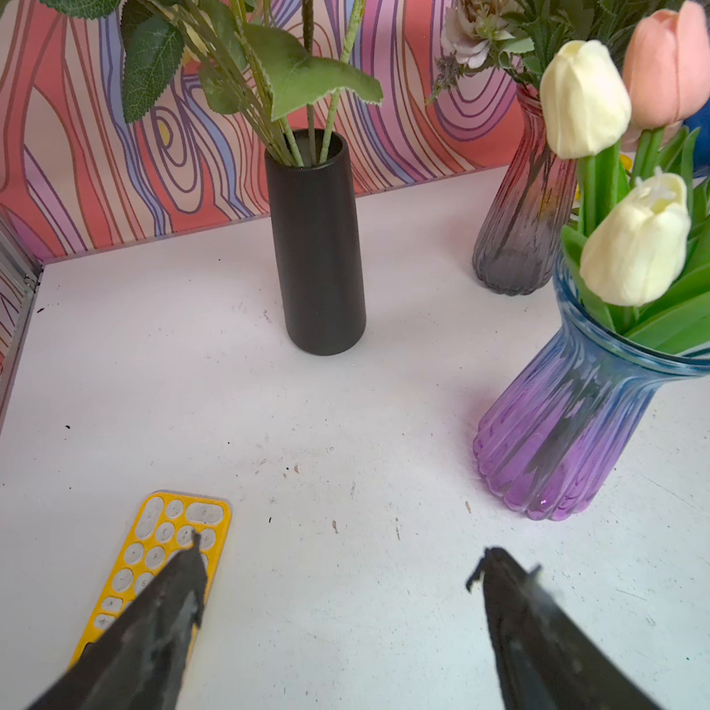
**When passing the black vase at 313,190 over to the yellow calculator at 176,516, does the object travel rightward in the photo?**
No

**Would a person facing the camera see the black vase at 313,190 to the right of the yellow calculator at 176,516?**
No

